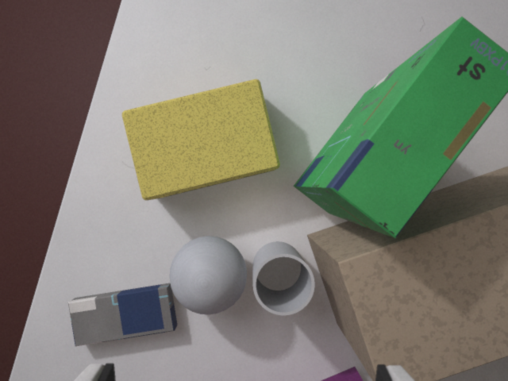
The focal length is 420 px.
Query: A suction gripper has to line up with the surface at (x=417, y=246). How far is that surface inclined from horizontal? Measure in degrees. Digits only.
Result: 0
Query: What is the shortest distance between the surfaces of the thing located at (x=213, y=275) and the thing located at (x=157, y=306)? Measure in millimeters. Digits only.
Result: 10
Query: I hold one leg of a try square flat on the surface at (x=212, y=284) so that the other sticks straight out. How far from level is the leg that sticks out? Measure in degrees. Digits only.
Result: 80
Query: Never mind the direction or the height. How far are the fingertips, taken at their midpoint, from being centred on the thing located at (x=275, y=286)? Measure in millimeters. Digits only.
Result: 29
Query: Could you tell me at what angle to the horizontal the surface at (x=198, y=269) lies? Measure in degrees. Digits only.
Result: 22
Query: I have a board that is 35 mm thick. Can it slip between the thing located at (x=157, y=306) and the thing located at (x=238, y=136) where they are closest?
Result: Yes.
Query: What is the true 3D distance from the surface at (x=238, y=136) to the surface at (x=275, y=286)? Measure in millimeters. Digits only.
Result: 123
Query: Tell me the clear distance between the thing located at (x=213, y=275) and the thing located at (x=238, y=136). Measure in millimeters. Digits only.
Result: 35
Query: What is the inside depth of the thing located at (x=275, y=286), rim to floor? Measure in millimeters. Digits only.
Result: 56
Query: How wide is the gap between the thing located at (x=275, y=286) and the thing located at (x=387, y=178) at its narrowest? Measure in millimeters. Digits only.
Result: 39
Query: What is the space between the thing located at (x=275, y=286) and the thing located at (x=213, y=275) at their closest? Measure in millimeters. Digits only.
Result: 4
